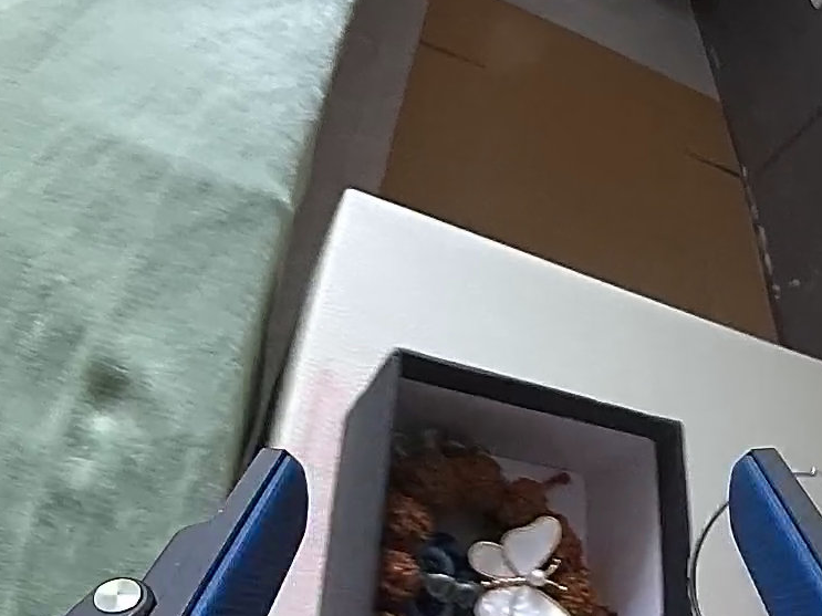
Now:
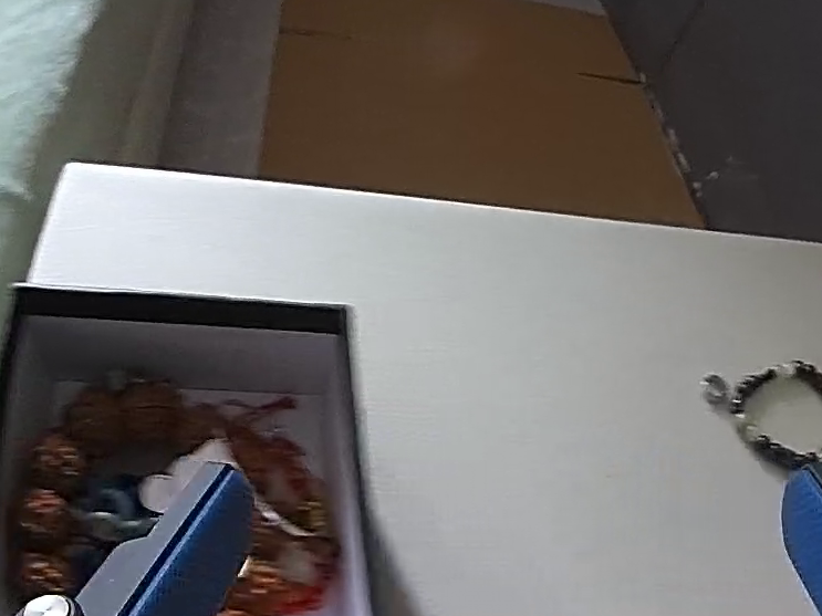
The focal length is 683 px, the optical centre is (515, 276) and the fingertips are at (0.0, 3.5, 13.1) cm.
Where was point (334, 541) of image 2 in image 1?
[609, 610]
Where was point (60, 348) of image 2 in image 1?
[404, 407]
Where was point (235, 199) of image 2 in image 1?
[476, 258]
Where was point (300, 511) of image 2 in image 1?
[574, 579]
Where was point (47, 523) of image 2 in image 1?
[406, 586]
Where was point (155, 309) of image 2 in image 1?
[501, 388]
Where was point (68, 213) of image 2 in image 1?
[348, 244]
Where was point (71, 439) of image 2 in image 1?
[421, 503]
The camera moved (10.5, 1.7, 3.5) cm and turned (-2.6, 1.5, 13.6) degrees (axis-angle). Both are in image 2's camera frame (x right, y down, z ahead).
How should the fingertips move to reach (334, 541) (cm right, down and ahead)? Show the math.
Match in image 1: (609, 610)
Lens distortion: too large to triangulate
Estimated depth ≈ 18.9 cm
Right of the camera ≈ -5.4 cm
Down from the camera ≈ 8.0 cm
Offset = (right, down, depth) − fingertips = (-5.4, 8.0, 18.9) − (0.0, 3.5, 13.1) = (-5.4, 4.5, 5.8) cm
Between the fingers? no
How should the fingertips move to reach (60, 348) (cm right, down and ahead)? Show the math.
Match in image 1: (404, 407)
Lens distortion: too large to triangulate
Estimated depth ≈ 16.9 cm
Right of the camera ≈ -13.5 cm
Down from the camera ≈ 2.1 cm
Offset = (right, down, depth) − fingertips = (-13.5, 2.1, 16.9) − (0.0, 3.5, 13.1) = (-13.5, -1.4, 3.8) cm
Between the fingers? no
